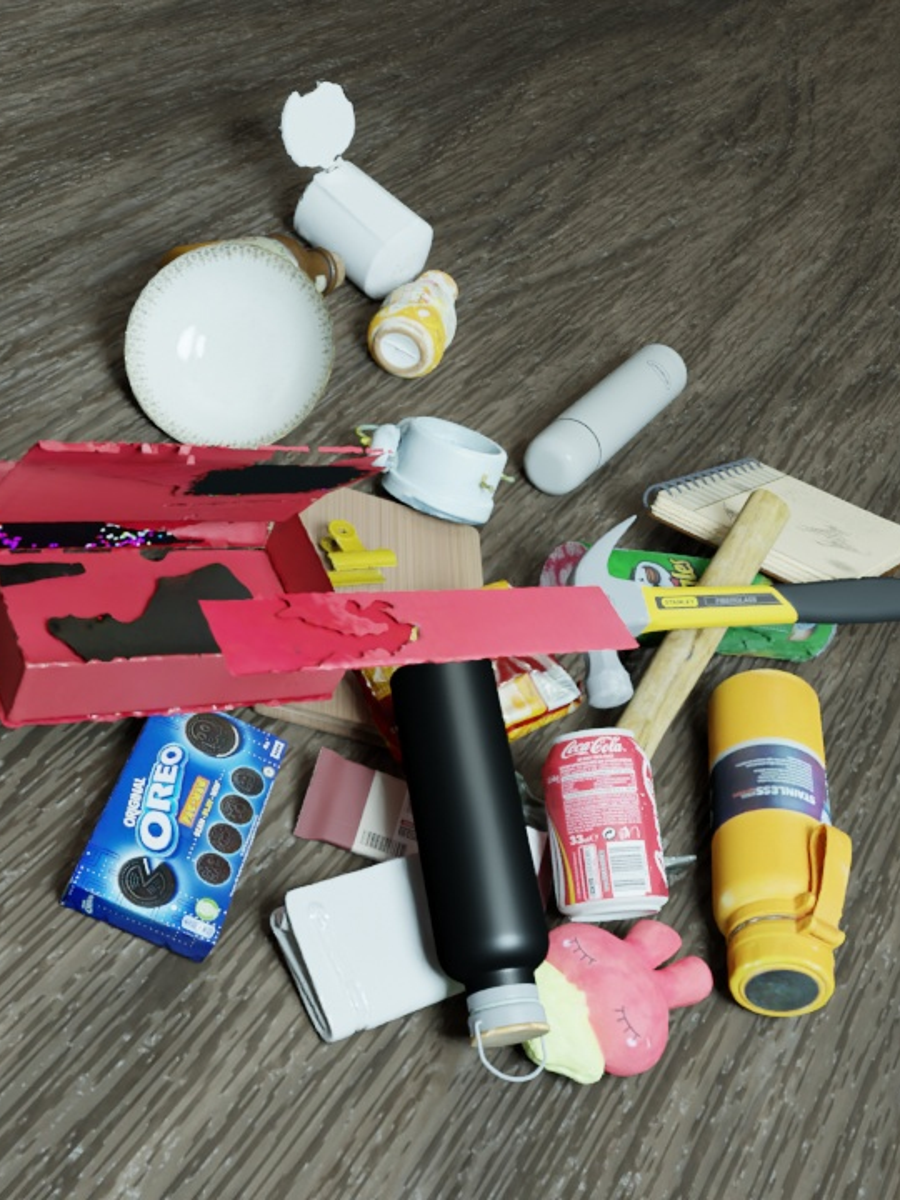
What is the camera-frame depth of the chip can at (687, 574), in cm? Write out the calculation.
Edge pixels: (557, 545), (826, 649)
Physical size parallel to the image plane: about 21.0 cm
Size in the image = sqrt((826 - 557)^2 + (649 - 545)^2) = 288 px
Focal length: about 1530 px
Depth = focal length * physical size / size in the image = 1530 * 21.0 / 288 = 111.6 cm
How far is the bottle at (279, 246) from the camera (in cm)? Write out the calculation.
Edge pixels: (169, 250), (343, 280)
Physical size parallel to the image plane: about 13.6 cm
Size in the image = sqrt((343 - 169)^2 + (280 - 250)^2) = 177 px
Depth = focal length * physical size / size in the image = 1530 * 13.6 / 177 = 117.6 cm
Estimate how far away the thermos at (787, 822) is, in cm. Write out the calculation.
Edge pixels: (776, 670), (785, 1016)
Physical size parallel to the image plane: about 22.0 cm
Size in the image = sqrt((785 - 776)^2 + (1016 - 670)^2) = 346 px
Depth = focal length * physical size / size in the image = 1530 * 22.0 / 346 = 97.3 cm
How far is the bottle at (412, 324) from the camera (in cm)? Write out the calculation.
Edge pixels: (422, 272), (421, 377)
Physical size parallel to the image plane: about 8.4 cm
Size in the image = sqrt((422 - 421)^2 + (377 - 272)^2) = 105 px
Depth = focal length * physical size / size in the image = 1530 * 8.4 / 105 = 122.4 cm
